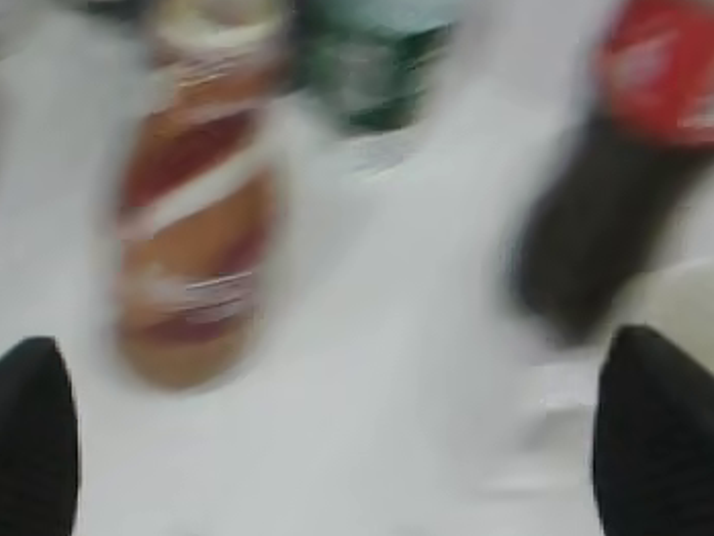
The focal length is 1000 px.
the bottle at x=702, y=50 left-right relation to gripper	right
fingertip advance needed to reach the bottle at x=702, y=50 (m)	0.159
